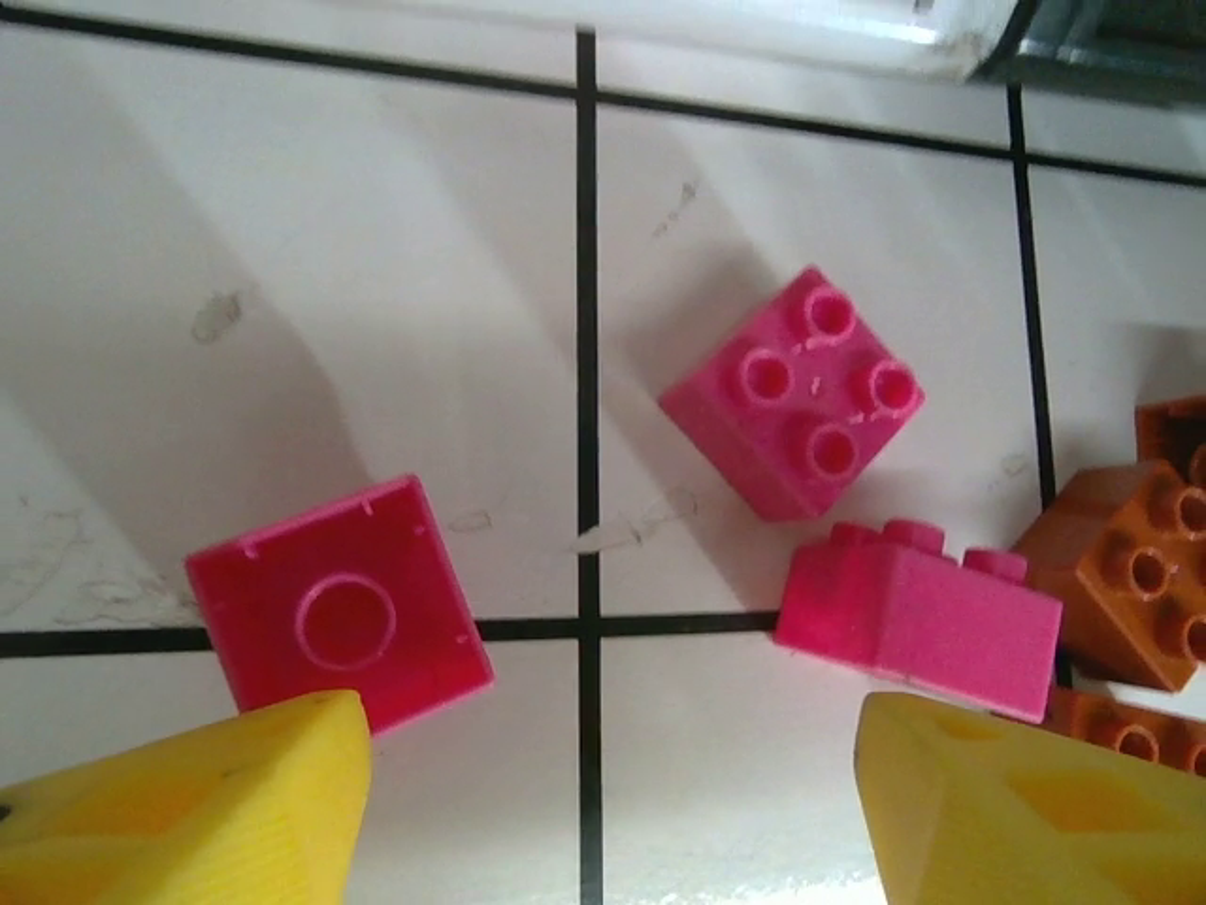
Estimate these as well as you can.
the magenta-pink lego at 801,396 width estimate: 35 mm.
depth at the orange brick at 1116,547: 135 mm.
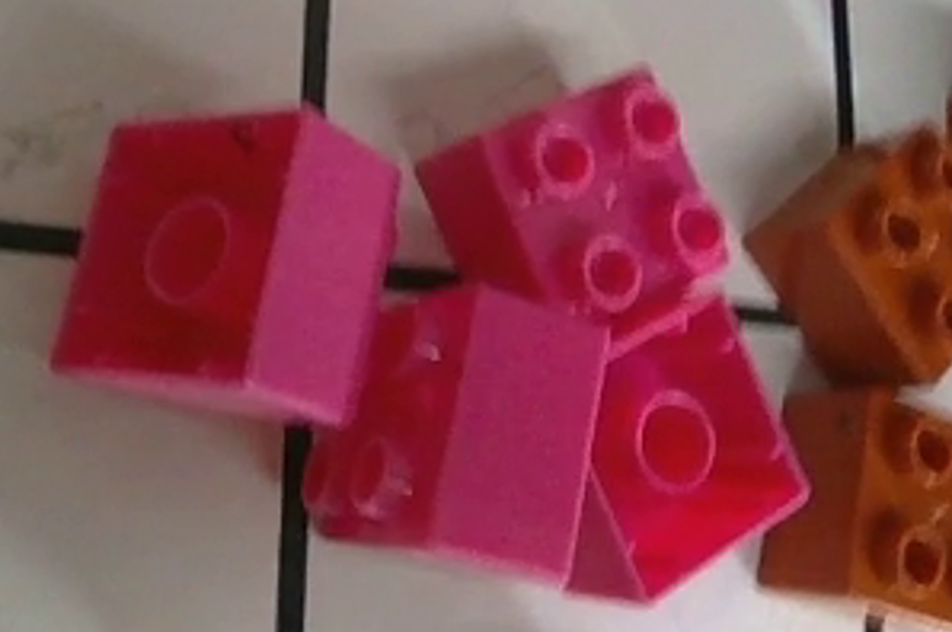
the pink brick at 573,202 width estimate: 35 mm.
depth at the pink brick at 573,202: 170 mm.
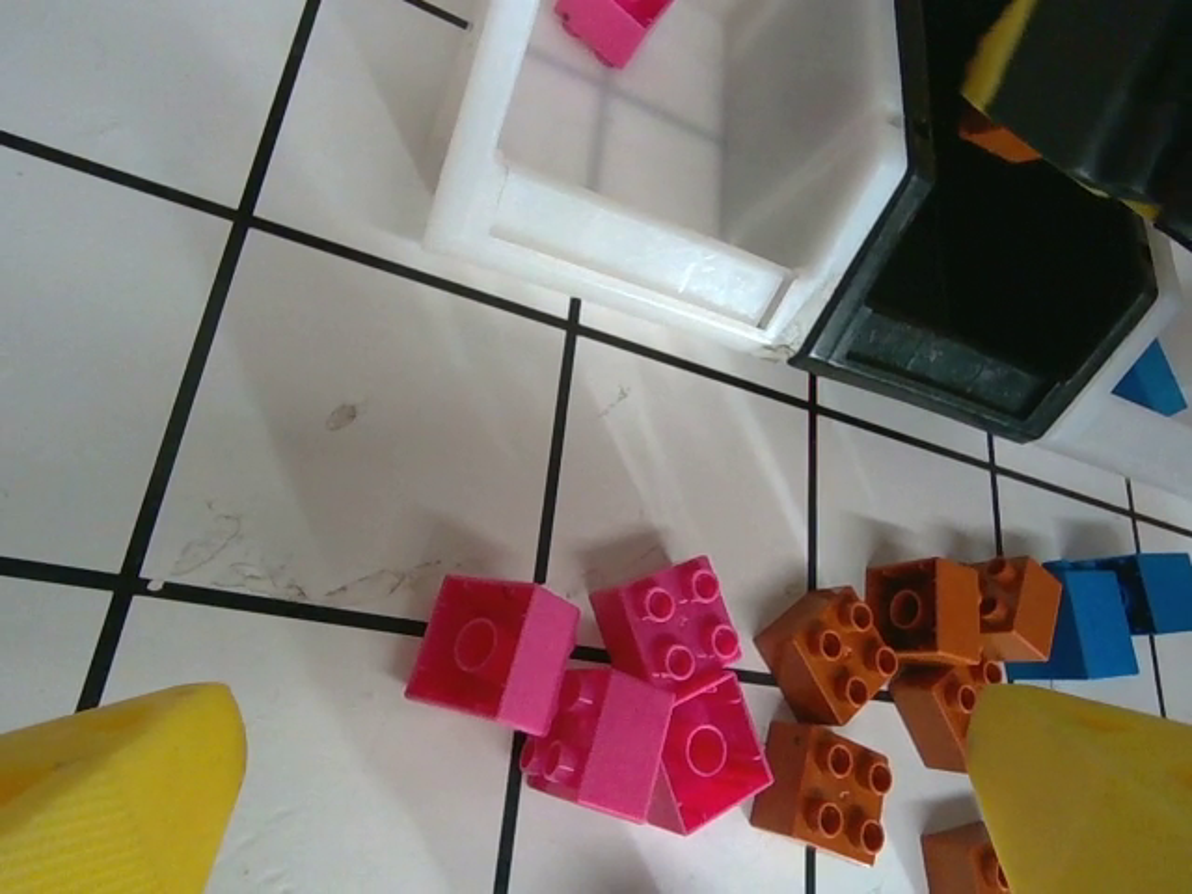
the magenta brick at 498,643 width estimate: 36 mm.
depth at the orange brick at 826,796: 211 mm.
